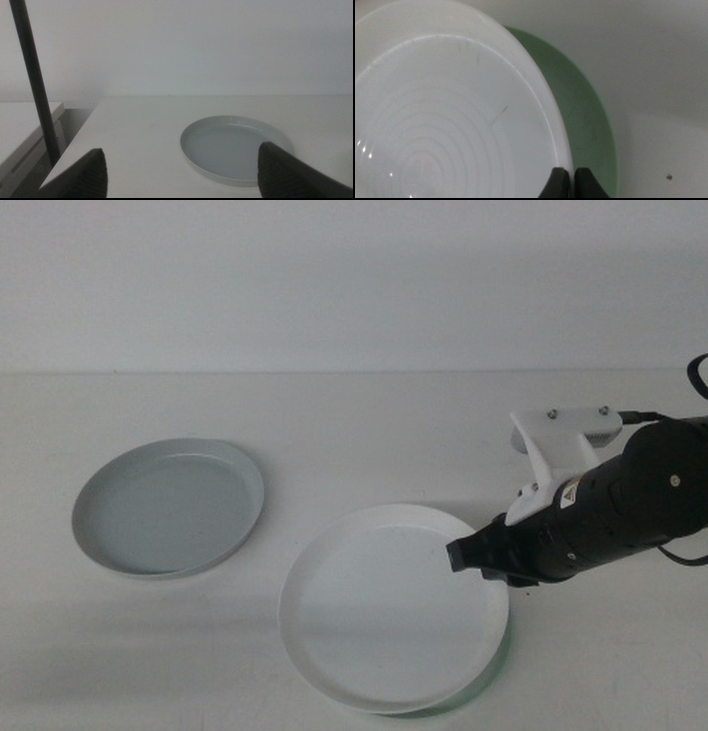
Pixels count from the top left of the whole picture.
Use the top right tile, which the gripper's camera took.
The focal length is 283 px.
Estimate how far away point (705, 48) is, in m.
0.167
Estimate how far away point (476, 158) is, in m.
0.149
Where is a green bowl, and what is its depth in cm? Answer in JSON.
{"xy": [586, 125], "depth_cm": 17.4}
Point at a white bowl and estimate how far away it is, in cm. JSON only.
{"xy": [448, 125], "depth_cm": 15.4}
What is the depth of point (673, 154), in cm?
16.3
